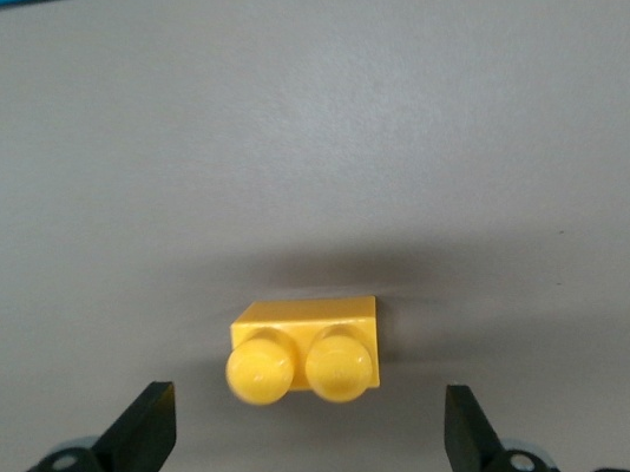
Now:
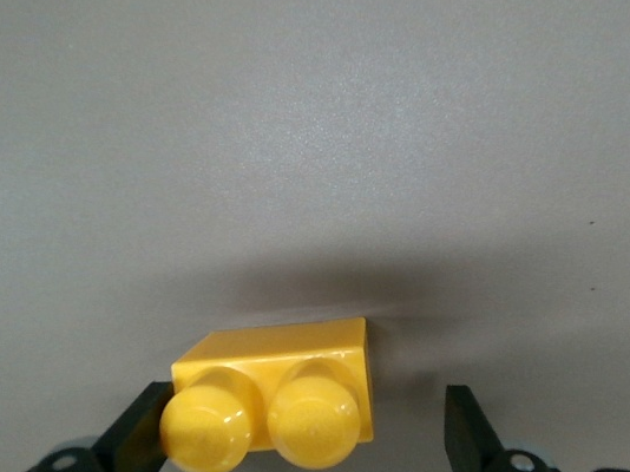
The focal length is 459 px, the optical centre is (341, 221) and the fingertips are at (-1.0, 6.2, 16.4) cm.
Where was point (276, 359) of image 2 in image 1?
[310, 323]
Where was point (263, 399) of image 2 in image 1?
[301, 352]
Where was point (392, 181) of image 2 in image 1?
[407, 188]
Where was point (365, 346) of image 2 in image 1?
[376, 316]
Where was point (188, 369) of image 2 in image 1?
[244, 328]
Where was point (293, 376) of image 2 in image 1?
[324, 336]
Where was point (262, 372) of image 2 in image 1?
[300, 332]
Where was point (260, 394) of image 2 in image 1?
[298, 348]
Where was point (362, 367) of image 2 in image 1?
[374, 331]
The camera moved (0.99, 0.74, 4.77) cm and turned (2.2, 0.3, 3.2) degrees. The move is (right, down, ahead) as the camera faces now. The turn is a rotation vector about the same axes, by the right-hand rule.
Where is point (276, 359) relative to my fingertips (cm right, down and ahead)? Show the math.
Match in image 1: (310, 323)
Lens distortion: small
Without the rotation = (310, 323) rotated by (-2.2, -0.3, -3.2) degrees = (314, 343)
Disparity in x = 314 - 276 = 38 px
Pixels from centre = 314 - 341 = -27 px
Depth = (focal length · move right - pixels from centre · move ahead) / disparity = (459 · 0.99 - (-27) · 4.77) / 38 = (454.41 - (-128.79)) / 38 = 583.2 / 38 = 15.3 cm
Right of the camera = (x - centre x) · depth / focal length = (276 - 341) · 15.3 / 459 = -2.2 cm
Down from the camera = (y - centre y) · depth / focal length = (359 - 221) · 15.3 / 459 = 4.6 cm
From the fingertips = (right, down, depth) - fingertips = (-2.2, 4.6, 15.3) - (-1.0, 6.2, 16.4) = (-1.2, -1.6, -1.1) cm
Between the fingers? maybe
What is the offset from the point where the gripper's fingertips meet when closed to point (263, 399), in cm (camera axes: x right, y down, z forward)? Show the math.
Match in image 1: (301, 352)
Lens distortion: small
Without the rotation = (301, 352) rotated by (-2.2, -0.3, -3.2) degrees = (306, 373)
Disparity in x = 306 - 263 = 43 px
Pixels from centre = 306 - 341 = -35 px
Depth = (focal length · move right - pixels from centre · move ahead) / disparity = (459 · 0.99 - (-35) · 4.77) / 43 = (454.41 - (-166.95)) / 43 = 621.36 / 43 = 14.5 cm
Right of the camera = (x - centre x) · depth / focal length = (263 - 341) · 14.5 / 459 = -2.5 cm
Down from the camera = (y - centre y) · depth / focal length = (399 - 221) · 14.5 / 459 = 5.6 cm
From the fingertips = (right, down, depth) - fingertips = (-2.5, 5.6, 14.5) - (-1.0, 6.2, 16.4) = (-1.5, -0.6, -1.9) cm
Between the fingers? yes
